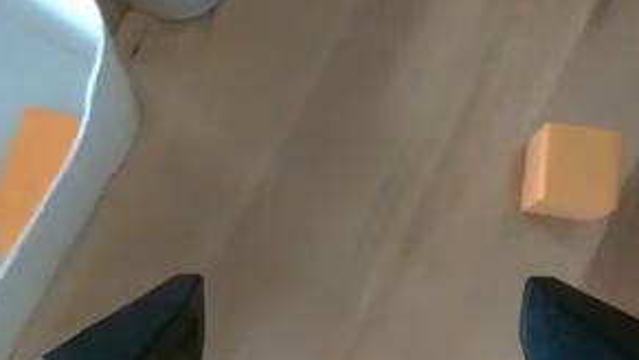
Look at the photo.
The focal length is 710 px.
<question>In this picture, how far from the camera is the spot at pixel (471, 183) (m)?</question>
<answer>0.291 m.</answer>
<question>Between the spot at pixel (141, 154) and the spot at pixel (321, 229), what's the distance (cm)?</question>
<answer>8.1 cm.</answer>
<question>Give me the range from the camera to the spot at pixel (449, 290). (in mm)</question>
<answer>282 mm.</answer>
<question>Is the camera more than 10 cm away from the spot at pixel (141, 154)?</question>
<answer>Yes.</answer>
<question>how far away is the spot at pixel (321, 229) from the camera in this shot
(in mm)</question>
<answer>288 mm.</answer>
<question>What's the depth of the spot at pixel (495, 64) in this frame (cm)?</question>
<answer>30.2 cm.</answer>
